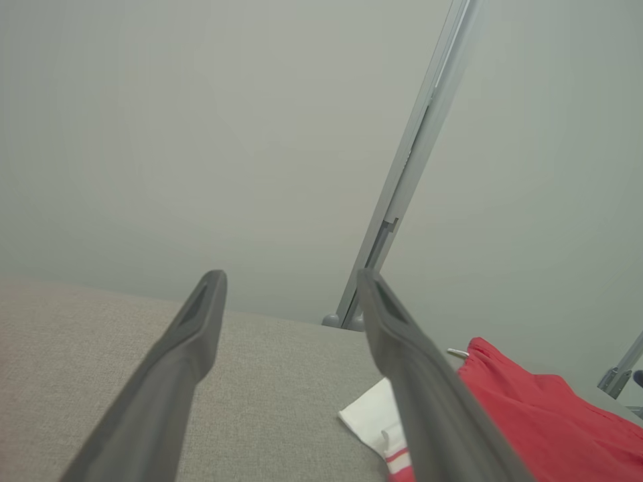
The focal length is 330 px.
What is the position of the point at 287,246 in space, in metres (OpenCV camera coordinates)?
(-0.076, 0.010, 0.700)

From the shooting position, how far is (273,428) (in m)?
0.27

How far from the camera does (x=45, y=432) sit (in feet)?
0.66

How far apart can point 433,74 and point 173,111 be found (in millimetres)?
492

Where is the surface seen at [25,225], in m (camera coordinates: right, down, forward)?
(-0.536, -0.027, 0.547)

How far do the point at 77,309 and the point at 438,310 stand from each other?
778 millimetres

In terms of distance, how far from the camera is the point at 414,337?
0.08 metres

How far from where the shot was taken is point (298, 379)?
0.34m

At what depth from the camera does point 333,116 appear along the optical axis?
0.63 metres

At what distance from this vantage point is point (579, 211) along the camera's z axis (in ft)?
2.79

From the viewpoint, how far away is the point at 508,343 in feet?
3.18

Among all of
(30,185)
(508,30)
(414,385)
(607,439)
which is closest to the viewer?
(414,385)

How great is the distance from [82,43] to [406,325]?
25.56 inches

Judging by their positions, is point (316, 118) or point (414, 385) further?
point (316, 118)

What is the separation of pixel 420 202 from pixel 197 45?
532 mm

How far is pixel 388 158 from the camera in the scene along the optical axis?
687mm

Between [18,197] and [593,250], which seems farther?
[593,250]

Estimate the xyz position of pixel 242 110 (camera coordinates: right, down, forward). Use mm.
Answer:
(-144, -236, 579)

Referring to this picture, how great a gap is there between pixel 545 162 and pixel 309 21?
604 mm

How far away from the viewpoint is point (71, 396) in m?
0.23

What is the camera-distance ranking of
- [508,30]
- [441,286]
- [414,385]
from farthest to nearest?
[441,286], [508,30], [414,385]

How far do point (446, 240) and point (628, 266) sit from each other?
0.59 meters

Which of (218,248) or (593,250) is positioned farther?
(593,250)
